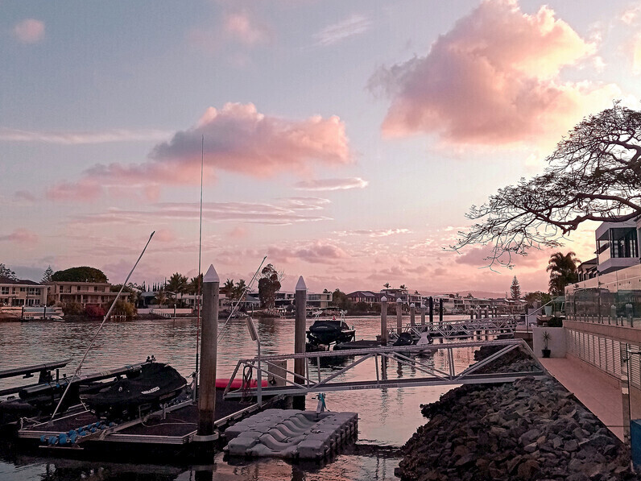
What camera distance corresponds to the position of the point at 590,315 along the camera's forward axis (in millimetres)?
21928

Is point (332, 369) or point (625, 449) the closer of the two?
point (625, 449)

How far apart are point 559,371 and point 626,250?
41.3m

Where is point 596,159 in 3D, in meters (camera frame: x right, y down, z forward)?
(12.93, -3.77, 27.07)

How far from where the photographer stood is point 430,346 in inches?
813

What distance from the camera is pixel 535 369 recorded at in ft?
92.6

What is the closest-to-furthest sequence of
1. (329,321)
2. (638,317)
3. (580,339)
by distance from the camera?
(638,317)
(580,339)
(329,321)

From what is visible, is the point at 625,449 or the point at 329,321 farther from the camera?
the point at 329,321

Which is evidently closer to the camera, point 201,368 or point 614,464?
point 614,464

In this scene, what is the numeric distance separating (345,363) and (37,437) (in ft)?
111

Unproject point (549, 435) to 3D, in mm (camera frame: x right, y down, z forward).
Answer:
(5114, 4348, 13091)

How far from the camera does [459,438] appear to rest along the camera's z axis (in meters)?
15.7

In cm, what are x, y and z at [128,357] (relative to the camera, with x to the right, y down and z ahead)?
(-1680, 1023, 5304)

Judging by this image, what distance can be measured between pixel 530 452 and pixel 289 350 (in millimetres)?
53184

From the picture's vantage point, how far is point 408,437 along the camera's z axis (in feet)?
67.8

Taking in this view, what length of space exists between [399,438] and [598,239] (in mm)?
52839

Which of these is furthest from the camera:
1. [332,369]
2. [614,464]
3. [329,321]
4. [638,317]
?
[329,321]

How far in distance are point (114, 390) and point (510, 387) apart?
1348 centimetres

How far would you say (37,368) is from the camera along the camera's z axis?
83.0 feet

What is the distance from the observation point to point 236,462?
16559 millimetres

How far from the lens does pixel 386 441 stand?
1995 cm

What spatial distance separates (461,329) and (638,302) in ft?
147

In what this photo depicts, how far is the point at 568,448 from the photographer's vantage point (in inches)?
468
